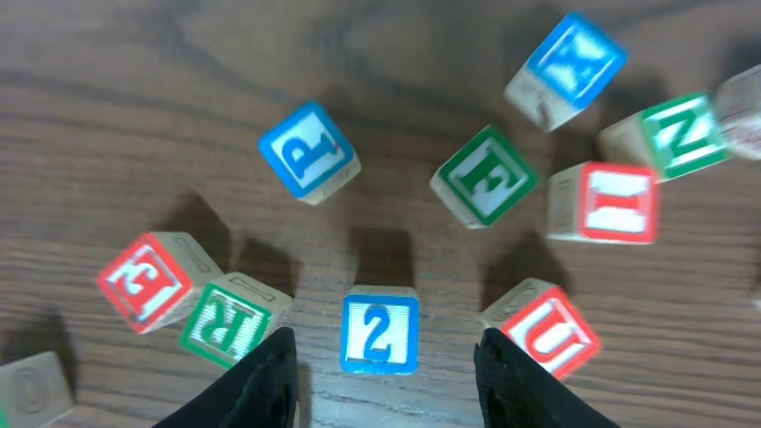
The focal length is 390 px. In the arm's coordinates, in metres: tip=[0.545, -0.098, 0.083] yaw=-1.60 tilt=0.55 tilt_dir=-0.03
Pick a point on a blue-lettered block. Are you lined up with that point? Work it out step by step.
Blue-lettered block: at (382, 308)
Going straight down, the gripper lands at: (380, 314)
Offset right in the image ≈ 0.001 m
Offset up in the image ≈ 0.003 m
Image right, in the arm's axes = (cos(yaw), sin(yaw)) = (cos(-1.60), sin(-1.60)) = (-0.029, -1.000)
Image up, in the arm's axes = (-sin(yaw), cos(yaw)) = (1.000, -0.029)
Move = offset right · image right + offset up · image up = 0.001 · (-0.029, -1.000) + 0.003 · (1.000, -0.029) = (0.003, -0.001) m
Target = tip + move = (0.545, -0.098) + (0.003, -0.001) = (0.548, -0.099) m
Distance to move = √(0.003² + (-0.001)²) = 0.003 m
Lined up (within 0.02 m)? 0.003 < 0.02, so yes
